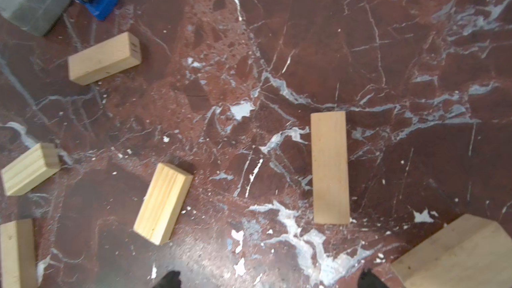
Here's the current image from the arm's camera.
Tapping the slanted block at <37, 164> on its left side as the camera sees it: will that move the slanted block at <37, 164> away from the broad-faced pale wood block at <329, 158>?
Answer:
no
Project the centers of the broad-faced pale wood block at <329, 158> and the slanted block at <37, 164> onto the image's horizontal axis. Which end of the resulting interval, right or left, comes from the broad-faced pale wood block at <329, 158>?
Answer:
right
